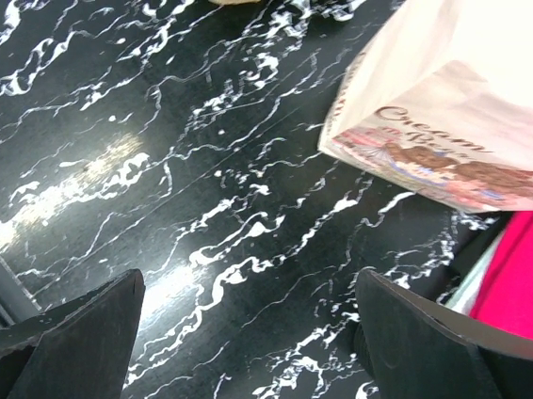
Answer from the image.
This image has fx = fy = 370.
Best lateral move for the gripper to clear the paper bag at (x=441, y=112): left.
The gripper backs away from the pink cloth at (x=514, y=296) by moving to the left.
In image terms, the vertical direction the paper bag at (x=441, y=112) must move to reach the pink cloth at (x=514, y=296) is down.
